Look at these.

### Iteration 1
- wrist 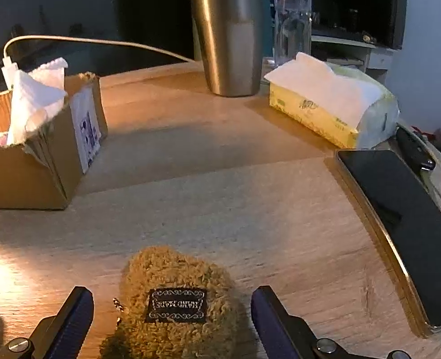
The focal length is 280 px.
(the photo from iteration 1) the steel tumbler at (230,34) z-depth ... 289 millimeters.

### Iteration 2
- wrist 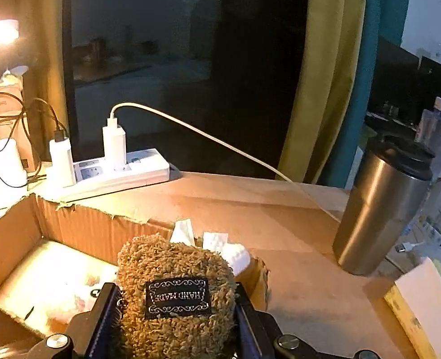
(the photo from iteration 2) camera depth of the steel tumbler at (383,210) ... 264 millimeters.
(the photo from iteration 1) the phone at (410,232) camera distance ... 156 millimeters.
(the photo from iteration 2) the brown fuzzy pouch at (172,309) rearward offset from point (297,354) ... 22 millimeters.
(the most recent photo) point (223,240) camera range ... 213 millimeters.
